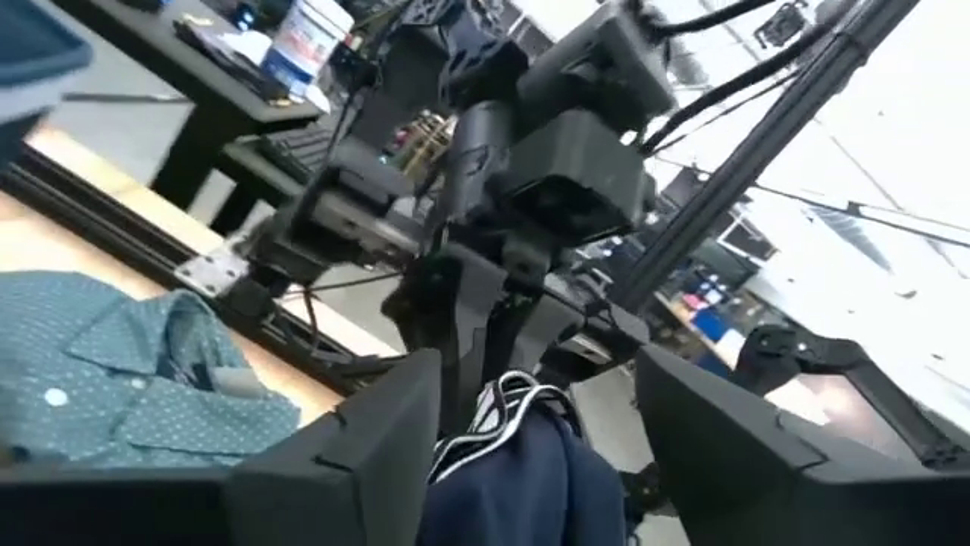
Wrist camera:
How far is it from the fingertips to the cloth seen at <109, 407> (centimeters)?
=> roughly 37.2 centimeters
